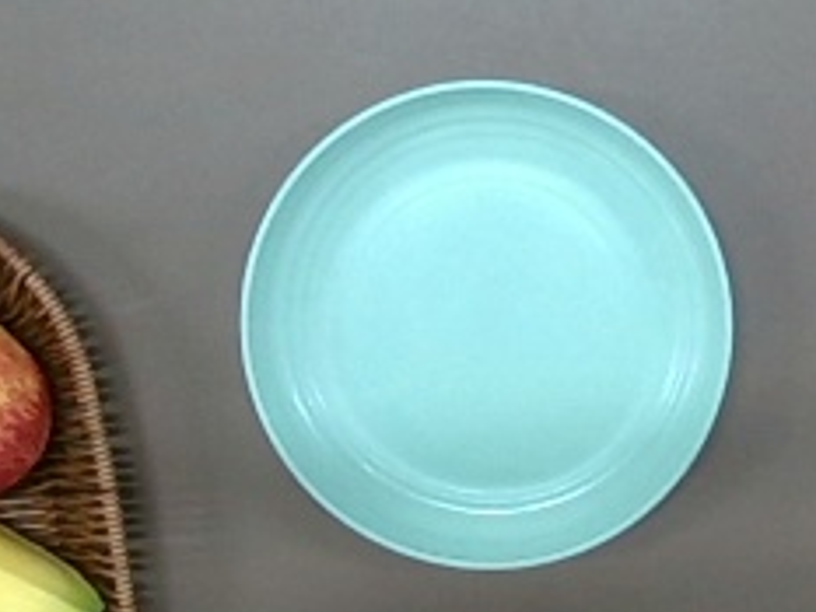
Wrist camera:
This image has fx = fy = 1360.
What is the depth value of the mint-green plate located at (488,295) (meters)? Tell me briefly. From the lens, the mint-green plate located at (488,295) is about 0.563m away.
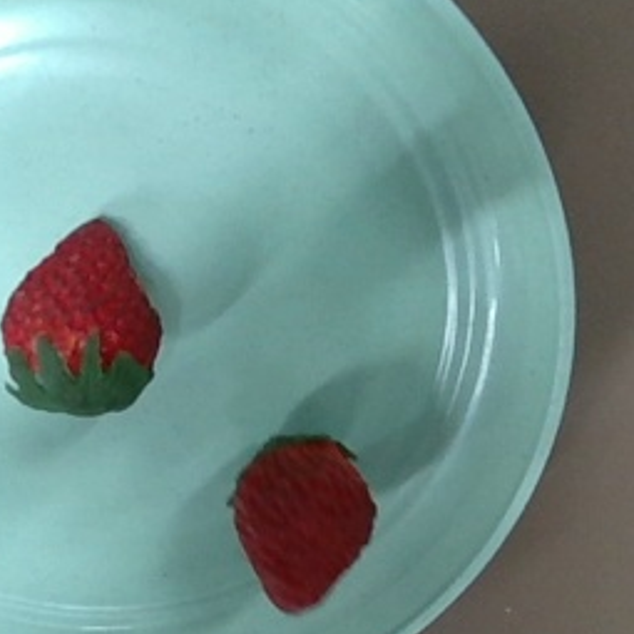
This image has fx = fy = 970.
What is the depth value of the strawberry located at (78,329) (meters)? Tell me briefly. From the lens, the strawberry located at (78,329) is about 0.183m away.
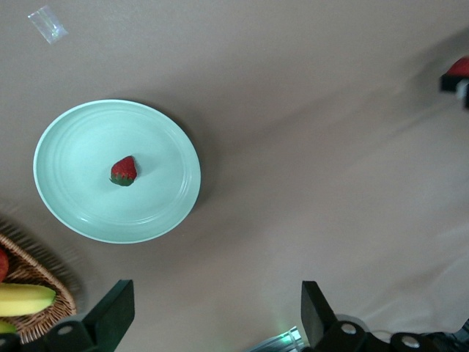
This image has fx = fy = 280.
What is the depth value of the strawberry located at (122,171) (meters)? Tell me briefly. From the lens, the strawberry located at (122,171) is about 0.351m away.
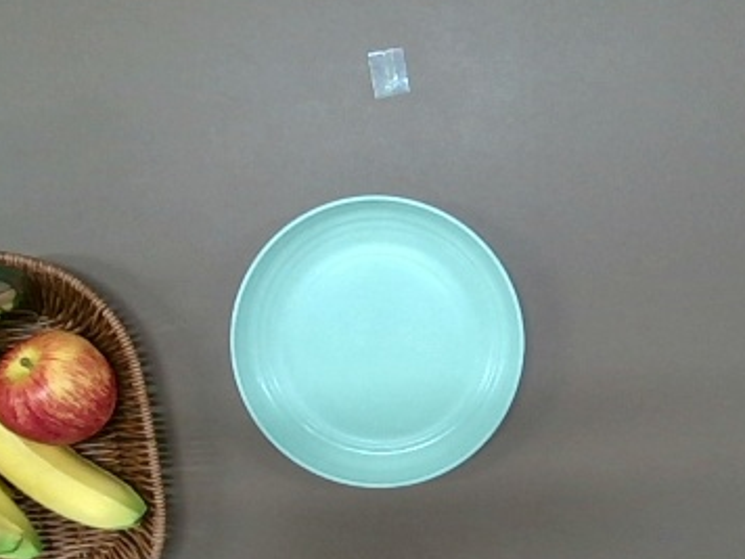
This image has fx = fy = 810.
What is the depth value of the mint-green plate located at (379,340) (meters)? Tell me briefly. From the lens, the mint-green plate located at (379,340) is about 0.564m away.
